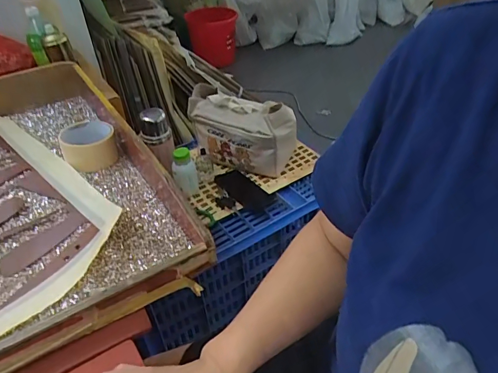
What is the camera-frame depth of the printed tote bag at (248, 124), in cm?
105.6
